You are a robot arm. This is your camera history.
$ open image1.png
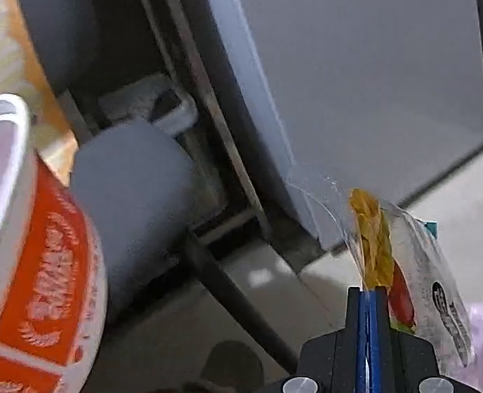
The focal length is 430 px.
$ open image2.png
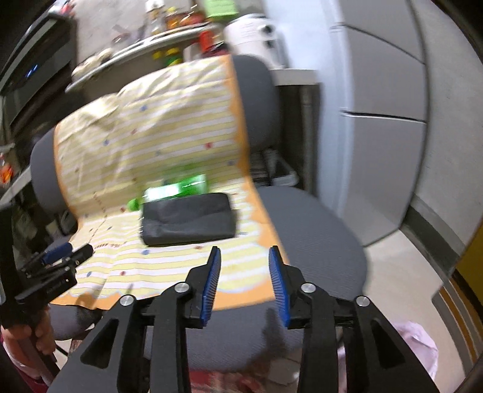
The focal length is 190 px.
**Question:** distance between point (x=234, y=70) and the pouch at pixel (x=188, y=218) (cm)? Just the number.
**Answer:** 36.3

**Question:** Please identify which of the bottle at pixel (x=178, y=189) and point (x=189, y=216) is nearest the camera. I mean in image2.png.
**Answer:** point (x=189, y=216)

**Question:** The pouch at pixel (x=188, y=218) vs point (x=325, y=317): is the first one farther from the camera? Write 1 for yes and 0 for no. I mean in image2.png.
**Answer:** 1

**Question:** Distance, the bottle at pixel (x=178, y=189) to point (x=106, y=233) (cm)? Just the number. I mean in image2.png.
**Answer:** 22.1

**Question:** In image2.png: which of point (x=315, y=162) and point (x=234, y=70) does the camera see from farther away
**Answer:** point (x=315, y=162)

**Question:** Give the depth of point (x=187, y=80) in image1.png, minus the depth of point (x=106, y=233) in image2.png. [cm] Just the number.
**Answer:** 50.5

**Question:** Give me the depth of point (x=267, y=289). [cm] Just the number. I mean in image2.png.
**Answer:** 21.5

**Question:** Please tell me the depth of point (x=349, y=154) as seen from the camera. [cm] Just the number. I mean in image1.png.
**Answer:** 77.2

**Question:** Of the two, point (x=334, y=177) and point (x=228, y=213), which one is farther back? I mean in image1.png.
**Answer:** point (x=228, y=213)

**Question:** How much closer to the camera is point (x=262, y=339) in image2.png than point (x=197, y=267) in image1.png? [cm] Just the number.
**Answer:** 15.8

